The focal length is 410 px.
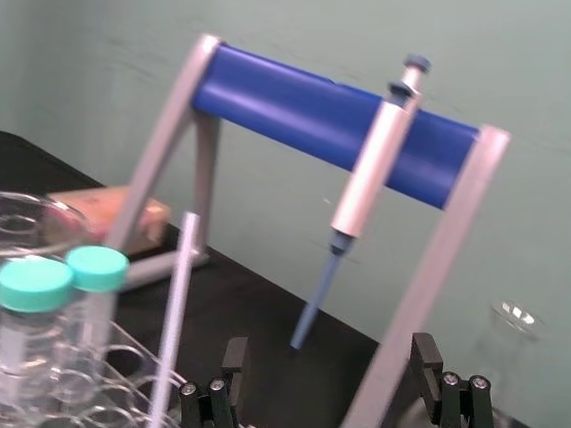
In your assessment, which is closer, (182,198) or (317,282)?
(317,282)

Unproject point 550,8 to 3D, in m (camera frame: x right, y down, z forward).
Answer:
(0.378, -0.293, 0.551)

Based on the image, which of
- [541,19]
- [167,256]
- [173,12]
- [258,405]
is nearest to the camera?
[258,405]

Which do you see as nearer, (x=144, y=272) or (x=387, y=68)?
(x=144, y=272)

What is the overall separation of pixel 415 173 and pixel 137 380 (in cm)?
27.5

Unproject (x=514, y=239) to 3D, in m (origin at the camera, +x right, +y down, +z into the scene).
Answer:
(0.356, 0.040, 0.610)

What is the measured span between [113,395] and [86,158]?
38.80 inches

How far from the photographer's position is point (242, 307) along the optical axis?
18.71 inches

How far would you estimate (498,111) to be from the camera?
0.602 m

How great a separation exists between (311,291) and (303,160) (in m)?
0.265

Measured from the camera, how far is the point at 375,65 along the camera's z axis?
2.286ft

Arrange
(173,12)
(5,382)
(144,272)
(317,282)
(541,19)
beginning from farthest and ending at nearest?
1. (173,12)
2. (317,282)
3. (541,19)
4. (144,272)
5. (5,382)

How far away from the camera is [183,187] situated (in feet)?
3.158

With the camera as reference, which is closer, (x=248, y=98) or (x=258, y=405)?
(x=258, y=405)

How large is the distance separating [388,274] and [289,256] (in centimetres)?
21.3

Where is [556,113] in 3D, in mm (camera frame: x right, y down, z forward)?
(392, -145, 562)

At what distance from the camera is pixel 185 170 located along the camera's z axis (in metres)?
0.953

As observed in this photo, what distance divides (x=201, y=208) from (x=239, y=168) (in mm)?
382

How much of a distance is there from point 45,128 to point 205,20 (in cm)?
66.8

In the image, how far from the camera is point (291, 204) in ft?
2.705

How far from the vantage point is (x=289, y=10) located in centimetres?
76.7

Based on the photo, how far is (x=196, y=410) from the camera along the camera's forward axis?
0.146 meters

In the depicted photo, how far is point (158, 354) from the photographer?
37.1 cm
